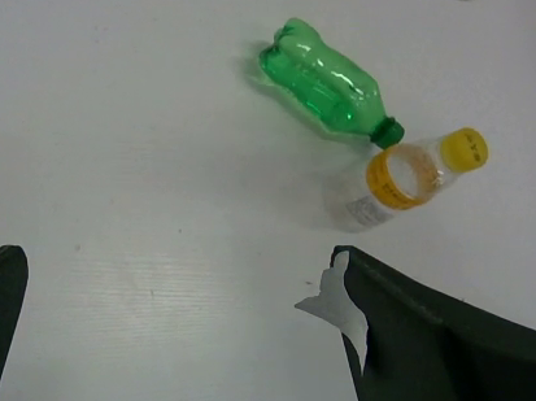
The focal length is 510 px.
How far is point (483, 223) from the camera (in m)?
0.543
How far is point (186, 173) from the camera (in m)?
0.433
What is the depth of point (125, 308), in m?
0.384
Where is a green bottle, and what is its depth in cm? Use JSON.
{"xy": [339, 95], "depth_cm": 47.2}
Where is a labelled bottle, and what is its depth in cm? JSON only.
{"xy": [405, 174], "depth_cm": 40.6}
